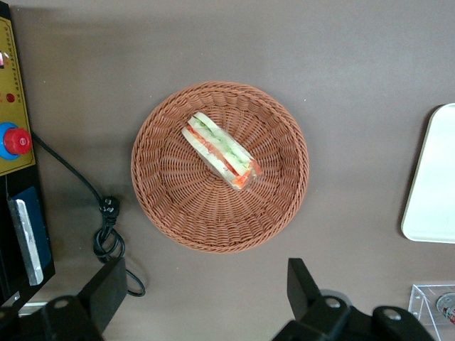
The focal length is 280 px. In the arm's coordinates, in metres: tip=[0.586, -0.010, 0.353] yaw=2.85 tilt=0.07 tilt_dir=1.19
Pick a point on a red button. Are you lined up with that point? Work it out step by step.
Red button: pixel (14, 138)
Going straight down, the gripper lands at: (220, 173)
Offset right in the picture ~ -0.304 m
Offset up in the picture ~ 0.050 m
Picture right, in the arm's axes = (cos(yaw), sin(yaw)) = (cos(2.85), sin(2.85)) = (-0.958, 0.287)
Picture up, in the arm's axes = (-sin(yaw), cos(yaw)) = (-0.287, -0.958)
Move = offset right * picture right + offset up * picture up = -0.304 * (-0.958, 0.287) + 0.050 * (-0.287, -0.958) = (0.277, -0.135) m
Goal = tip + move = (0.586, -0.010) + (0.277, -0.135) = (0.863, -0.145) m
Distance to move = sqrt(0.277**2 + (-0.135)**2) = 0.308 m
Lined up (within 0.02 m)? 0.308 >= 0.02, so no
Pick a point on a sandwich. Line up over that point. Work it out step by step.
Sandwich: pixel (220, 150)
Going straight down, the gripper lands at: (220, 173)
Offset right in the picture ~ 0.001 m
Offset up in the picture ~ 0.029 m
Picture right, in the arm's axes = (cos(yaw), sin(yaw)) = (cos(2.85), sin(2.85)) = (-0.958, 0.287)
Picture up, in the arm's axes = (-sin(yaw), cos(yaw)) = (-0.287, -0.958)
Move = offset right * picture right + offset up * picture up = 0.001 * (-0.958, 0.287) + 0.029 * (-0.287, -0.958) = (-0.009, -0.027) m
Goal = tip + move = (0.586, -0.010) + (-0.009, -0.027) = (0.577, -0.037) m
Distance to move = sqrt((-0.009)**2 + (-0.027)**2) = 0.028 m
Lined up before moving (within 0.02 m)? 0.028 >= 0.02, so no
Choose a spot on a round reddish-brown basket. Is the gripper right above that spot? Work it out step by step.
Round reddish-brown basket: pixel (153, 192)
Going straight down, the gripper lands at: (220, 173)
Offset right in the picture ~ -0.123 m
Offset up in the picture ~ -0.054 m
Picture right, in the arm's axes = (cos(yaw), sin(yaw)) = (cos(2.85), sin(2.85)) = (-0.958, 0.287)
Picture up, in the arm's axes = (-sin(yaw), cos(yaw)) = (-0.287, -0.958)
Move = offset right * picture right + offset up * picture up = -0.123 * (-0.958, 0.287) + (-0.054) * (-0.287, -0.958) = (0.133, 0.016) m
Goal = tip + move = (0.586, -0.010) + (0.133, 0.016) = (0.719, 0.006) m
Distance to move = sqrt(0.133**2 + 0.016**2) = 0.134 m
Lined up (within 0.02 m)? 0.134 >= 0.02, so no
